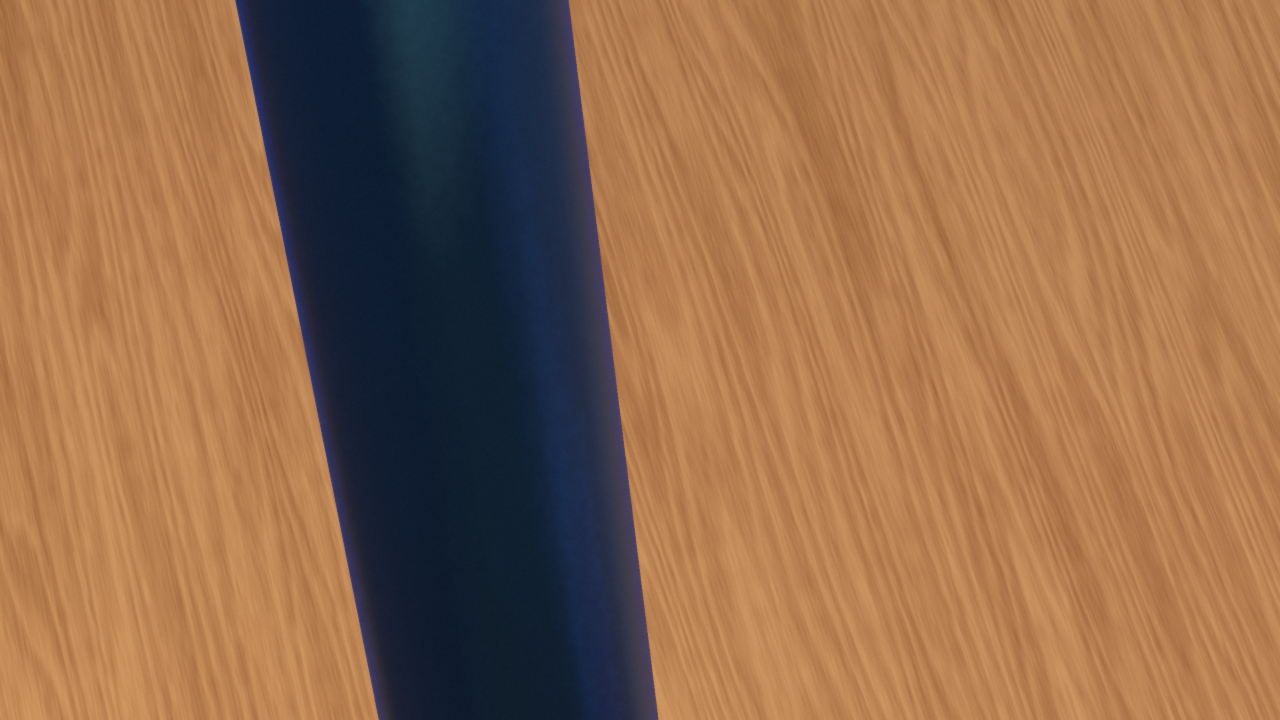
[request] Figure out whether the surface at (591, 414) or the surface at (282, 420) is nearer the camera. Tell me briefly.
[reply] The surface at (591, 414), by the look of it.
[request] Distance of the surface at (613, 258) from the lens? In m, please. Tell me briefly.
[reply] 1.30m, roughly.
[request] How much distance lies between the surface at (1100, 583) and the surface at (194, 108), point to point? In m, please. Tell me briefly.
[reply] Somewhere around 0.31m.
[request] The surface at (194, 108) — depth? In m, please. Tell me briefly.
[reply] 1.35m from the camera.
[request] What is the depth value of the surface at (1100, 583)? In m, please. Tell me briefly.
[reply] Close to 1.22m.
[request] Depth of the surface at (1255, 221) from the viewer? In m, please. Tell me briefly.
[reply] I'd say 1.28m.
